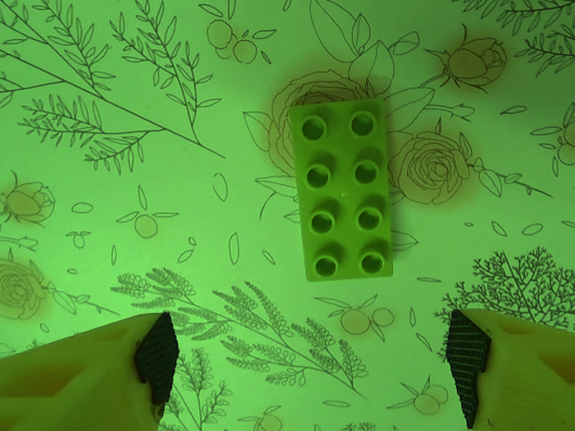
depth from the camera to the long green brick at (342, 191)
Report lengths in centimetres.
The long green brick at (342, 191) appears at a camera distance of 14.6 centimeters.

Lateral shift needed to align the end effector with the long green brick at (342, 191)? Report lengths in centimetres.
The arm's lateral step to align the jaws with the long green brick at (342, 191) is 1.1 centimeters to the right.

